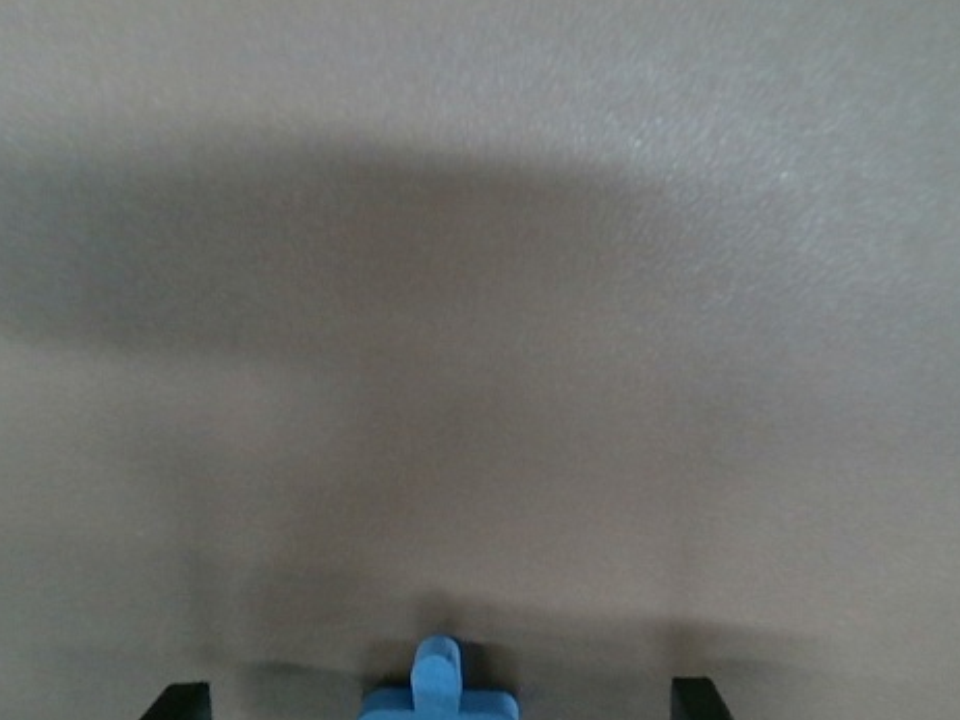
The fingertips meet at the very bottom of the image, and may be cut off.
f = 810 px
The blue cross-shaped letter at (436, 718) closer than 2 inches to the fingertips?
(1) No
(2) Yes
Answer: (2)
